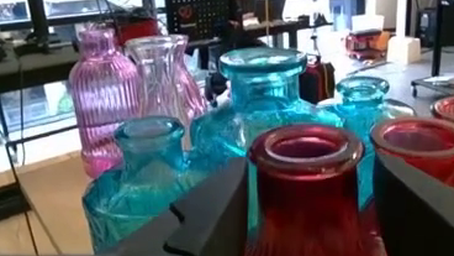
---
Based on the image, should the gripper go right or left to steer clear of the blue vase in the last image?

right

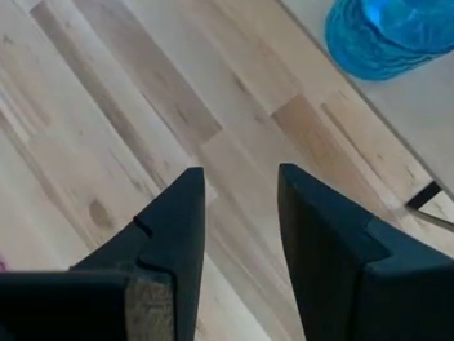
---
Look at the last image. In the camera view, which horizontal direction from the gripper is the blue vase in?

right

